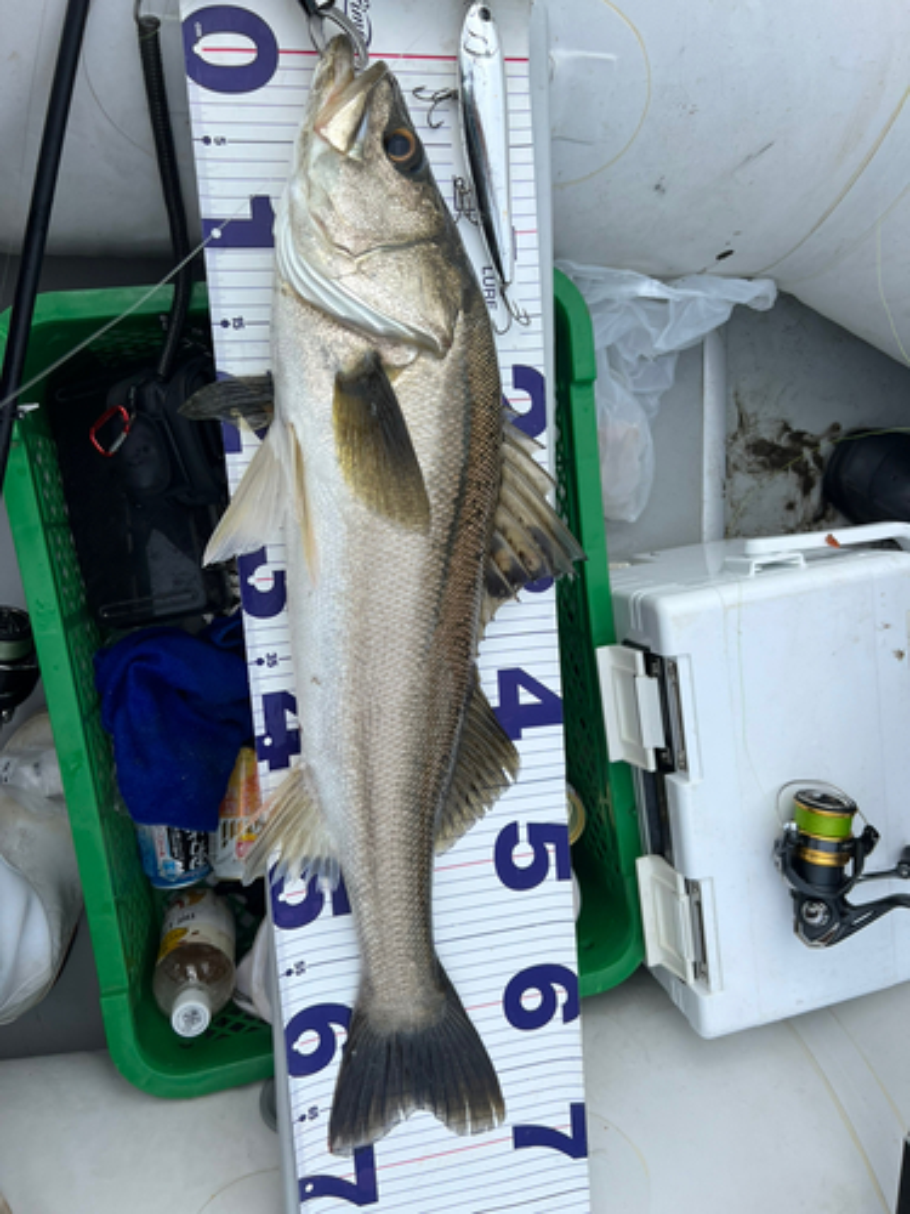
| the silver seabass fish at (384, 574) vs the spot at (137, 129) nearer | The silver seabass fish at (384, 574). |
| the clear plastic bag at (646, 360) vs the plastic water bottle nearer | The plastic water bottle. |
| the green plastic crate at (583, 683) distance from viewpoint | 82.1 centimetres. |
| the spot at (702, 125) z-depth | 74.3 centimetres. |
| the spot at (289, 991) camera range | 67.4 centimetres. |
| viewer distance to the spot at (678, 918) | 76.1 centimetres. |
